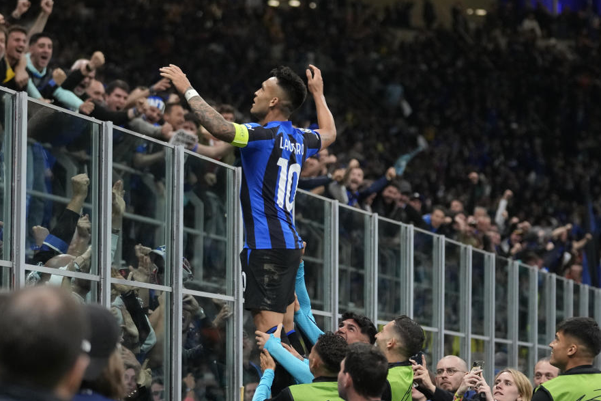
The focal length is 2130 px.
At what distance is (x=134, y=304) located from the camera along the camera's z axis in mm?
12380

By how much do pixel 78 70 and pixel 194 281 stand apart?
10.3 feet

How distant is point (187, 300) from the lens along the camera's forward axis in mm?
13506

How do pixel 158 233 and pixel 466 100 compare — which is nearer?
pixel 158 233

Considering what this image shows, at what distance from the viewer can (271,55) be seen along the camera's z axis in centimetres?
5113

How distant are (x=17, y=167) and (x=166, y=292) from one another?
8.80ft

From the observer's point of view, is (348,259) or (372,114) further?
(372,114)

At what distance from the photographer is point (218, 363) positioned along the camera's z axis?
46.4 ft

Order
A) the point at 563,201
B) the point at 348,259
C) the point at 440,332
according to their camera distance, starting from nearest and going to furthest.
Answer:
the point at 348,259 → the point at 440,332 → the point at 563,201

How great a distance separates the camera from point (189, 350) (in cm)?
1349

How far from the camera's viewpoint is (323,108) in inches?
510

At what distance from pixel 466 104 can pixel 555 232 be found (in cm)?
2376

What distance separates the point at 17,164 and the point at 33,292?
20.7 ft

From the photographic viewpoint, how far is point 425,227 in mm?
24094

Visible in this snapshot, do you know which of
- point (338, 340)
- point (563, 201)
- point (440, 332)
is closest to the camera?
point (338, 340)

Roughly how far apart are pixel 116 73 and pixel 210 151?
2230 cm

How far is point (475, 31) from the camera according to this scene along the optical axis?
6283 centimetres

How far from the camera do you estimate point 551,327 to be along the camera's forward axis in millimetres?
30186

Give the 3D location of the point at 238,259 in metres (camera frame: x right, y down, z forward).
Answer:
(-0.43, 0.40, 14.63)

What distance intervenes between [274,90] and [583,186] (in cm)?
4268

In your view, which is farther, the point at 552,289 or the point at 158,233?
the point at 552,289

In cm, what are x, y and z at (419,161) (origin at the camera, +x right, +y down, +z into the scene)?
(278, -91, 4997)

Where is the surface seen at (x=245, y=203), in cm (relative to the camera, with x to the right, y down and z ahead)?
(-31, 2, 1200)
